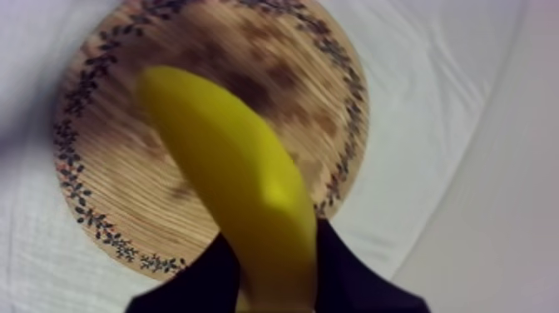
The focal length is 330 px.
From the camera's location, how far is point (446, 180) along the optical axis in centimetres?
46.3

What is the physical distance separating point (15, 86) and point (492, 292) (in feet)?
2.077

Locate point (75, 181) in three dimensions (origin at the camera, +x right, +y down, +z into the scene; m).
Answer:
(-0.175, 0.019, 0.223)

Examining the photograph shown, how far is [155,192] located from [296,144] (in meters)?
0.140

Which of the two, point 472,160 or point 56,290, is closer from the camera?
point 56,290

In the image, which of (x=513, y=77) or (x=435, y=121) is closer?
(x=435, y=121)

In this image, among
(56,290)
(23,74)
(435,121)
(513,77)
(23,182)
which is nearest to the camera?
(23,74)

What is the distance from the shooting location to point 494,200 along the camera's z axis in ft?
1.423

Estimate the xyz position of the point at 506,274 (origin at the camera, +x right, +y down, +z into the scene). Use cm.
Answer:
(33.7, 18.0, 39.4)

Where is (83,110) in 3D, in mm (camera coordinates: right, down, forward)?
(-157, -37, 210)

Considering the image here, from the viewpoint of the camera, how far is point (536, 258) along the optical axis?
0.368 metres

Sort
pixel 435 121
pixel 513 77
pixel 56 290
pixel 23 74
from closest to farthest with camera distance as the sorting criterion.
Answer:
pixel 23 74, pixel 56 290, pixel 435 121, pixel 513 77

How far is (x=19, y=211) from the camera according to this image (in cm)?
21.3

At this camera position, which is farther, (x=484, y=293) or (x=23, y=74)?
(x=484, y=293)

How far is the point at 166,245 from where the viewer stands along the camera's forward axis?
285mm

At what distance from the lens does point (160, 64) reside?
23.1 cm

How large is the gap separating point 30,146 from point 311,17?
265mm

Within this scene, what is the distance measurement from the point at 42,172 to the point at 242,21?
0.212m

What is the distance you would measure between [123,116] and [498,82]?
0.532 meters

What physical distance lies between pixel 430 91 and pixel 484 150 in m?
0.178

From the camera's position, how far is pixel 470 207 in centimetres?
45.6

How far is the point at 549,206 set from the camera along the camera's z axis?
37.3 centimetres

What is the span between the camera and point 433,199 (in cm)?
46.6
